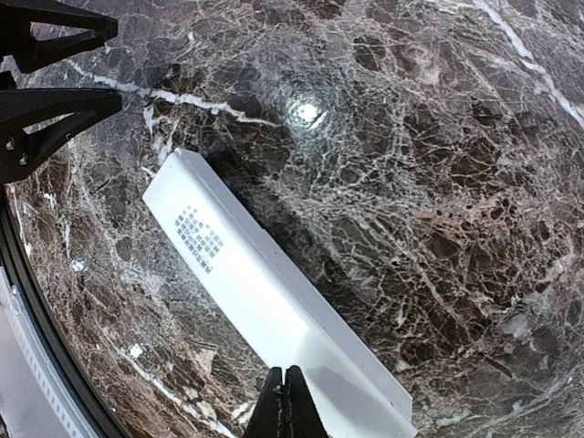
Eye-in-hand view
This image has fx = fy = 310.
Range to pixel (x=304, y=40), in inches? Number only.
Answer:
5.3
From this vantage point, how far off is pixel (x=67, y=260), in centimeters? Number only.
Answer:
20.8
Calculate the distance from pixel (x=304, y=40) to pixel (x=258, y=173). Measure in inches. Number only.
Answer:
2.7
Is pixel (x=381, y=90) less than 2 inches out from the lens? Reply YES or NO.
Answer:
NO
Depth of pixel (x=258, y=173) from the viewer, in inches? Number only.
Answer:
5.6
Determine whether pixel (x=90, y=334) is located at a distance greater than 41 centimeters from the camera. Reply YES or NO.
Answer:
NO
